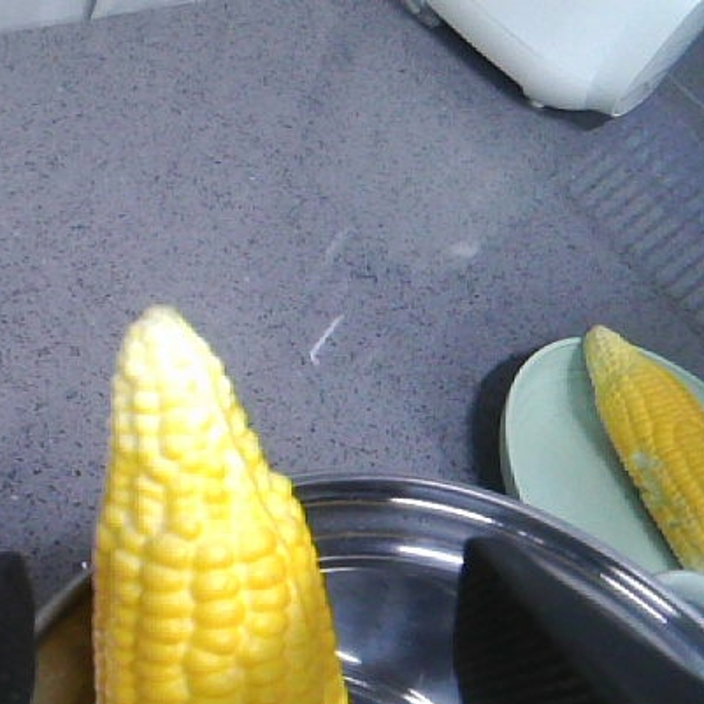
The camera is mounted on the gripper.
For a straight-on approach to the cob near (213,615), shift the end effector 5 mm to the left and 13 mm down.
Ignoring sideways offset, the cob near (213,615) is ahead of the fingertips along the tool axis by 13 mm.
